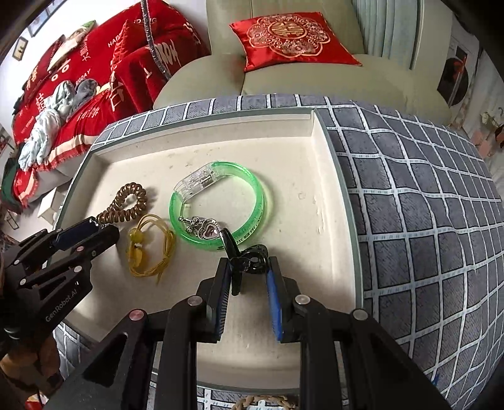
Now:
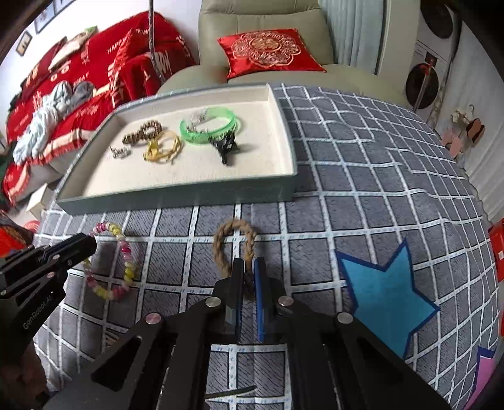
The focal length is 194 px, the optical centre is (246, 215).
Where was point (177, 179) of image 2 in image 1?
hidden
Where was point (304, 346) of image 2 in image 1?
on the gripper
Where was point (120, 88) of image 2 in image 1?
[118, 89]
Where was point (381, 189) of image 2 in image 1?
[440, 317]
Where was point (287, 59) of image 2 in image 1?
[315, 48]
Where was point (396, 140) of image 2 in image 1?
[466, 210]
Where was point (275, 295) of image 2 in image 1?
on the gripper
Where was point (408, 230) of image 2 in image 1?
[444, 362]
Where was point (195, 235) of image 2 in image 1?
[213, 397]
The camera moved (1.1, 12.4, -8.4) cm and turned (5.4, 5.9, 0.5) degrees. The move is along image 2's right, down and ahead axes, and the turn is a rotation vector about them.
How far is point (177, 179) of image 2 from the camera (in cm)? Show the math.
In image 1: hidden, so can't triangulate
Estimated depth ≈ 19.3 cm
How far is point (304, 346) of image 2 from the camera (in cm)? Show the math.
In image 1: it moves with the camera, so can't triangulate
Estimated depth ≈ 4.9 cm
